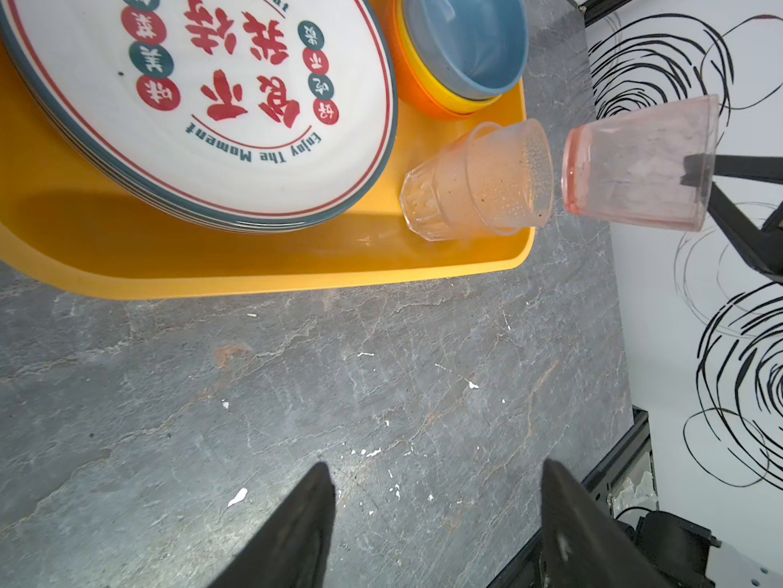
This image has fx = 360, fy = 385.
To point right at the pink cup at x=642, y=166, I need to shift 12 cm right and 4 cm up.
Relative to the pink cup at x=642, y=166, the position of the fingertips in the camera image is lower.
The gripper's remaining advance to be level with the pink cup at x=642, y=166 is 16 cm.
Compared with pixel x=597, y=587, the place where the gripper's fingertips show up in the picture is higher.
